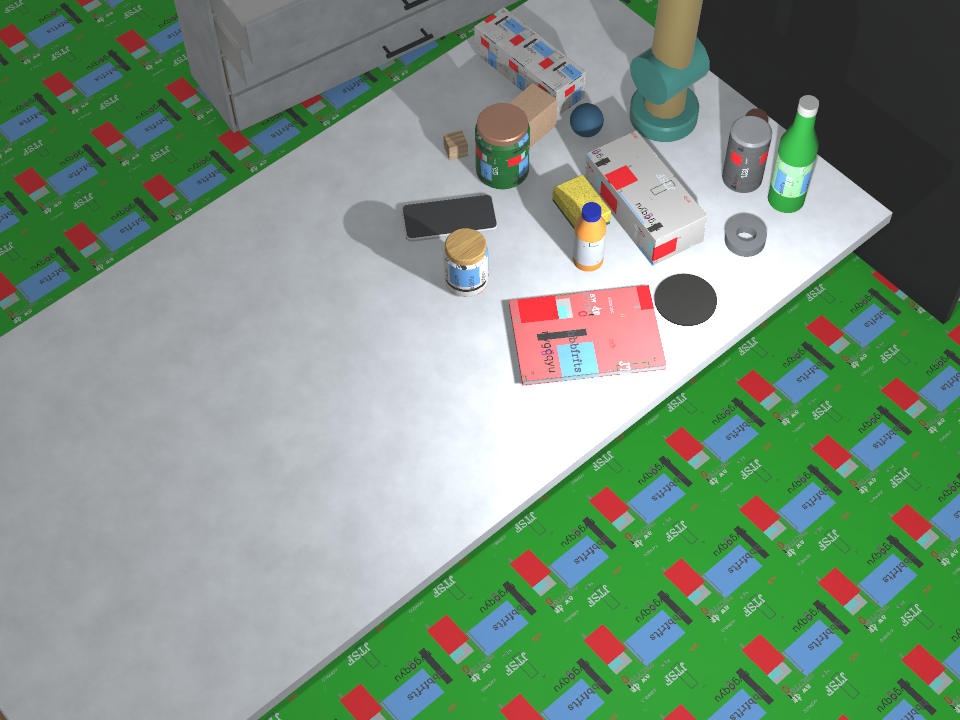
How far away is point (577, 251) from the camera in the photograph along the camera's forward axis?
8.198ft

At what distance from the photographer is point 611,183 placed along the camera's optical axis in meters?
2.54

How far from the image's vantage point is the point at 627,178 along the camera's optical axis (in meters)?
2.54

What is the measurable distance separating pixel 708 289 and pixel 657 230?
12.3cm

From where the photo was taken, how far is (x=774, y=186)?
2558 millimetres

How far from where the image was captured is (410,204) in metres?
2.60

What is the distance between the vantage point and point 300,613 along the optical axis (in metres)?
2.21

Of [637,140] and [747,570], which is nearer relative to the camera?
[637,140]

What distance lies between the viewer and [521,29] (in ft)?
8.95

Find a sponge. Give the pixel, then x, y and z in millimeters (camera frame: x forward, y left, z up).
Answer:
(576, 198), at (2567, -155, 260)

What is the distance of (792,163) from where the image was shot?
97.92 inches

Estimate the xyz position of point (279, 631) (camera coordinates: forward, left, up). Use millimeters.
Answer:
(2201, 277, -375)

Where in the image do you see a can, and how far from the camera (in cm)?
(746,154), 252.6 cm

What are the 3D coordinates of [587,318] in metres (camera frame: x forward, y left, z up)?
(2.464, -0.166, 0.064)

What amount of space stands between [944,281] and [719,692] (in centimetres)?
95.8

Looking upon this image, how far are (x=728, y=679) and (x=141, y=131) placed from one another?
1.76 meters

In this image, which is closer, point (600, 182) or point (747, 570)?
point (600, 182)

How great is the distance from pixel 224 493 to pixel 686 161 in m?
0.94

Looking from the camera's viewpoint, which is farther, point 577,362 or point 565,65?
point 565,65
